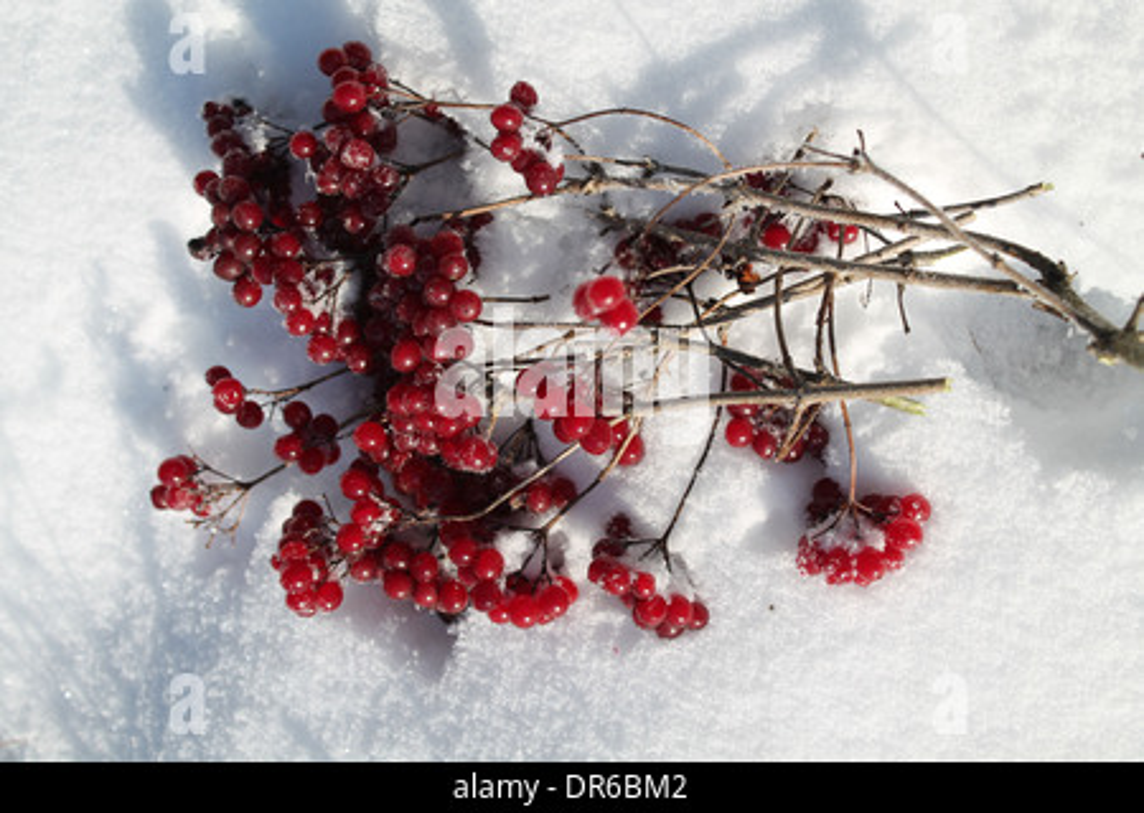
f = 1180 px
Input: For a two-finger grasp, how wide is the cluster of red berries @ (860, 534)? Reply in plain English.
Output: Close to 0.052 metres.
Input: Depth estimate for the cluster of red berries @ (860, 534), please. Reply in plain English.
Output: The cluster of red berries @ (860, 534) sits about 0.467 metres away.
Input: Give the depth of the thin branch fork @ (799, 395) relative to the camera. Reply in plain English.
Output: Somewhere near 0.391 metres.
